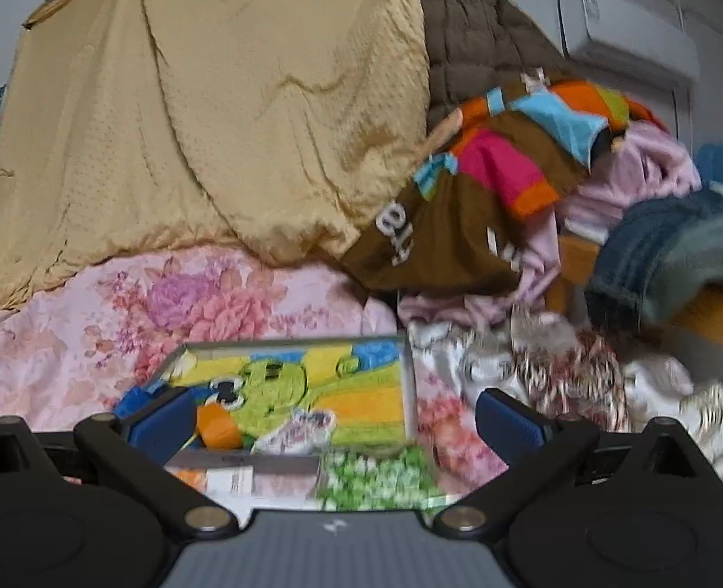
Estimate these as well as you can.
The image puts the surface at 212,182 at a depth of 85.2 centimetres.
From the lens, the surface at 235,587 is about 4.2 centimetres away.
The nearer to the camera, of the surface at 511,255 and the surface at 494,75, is the surface at 511,255.
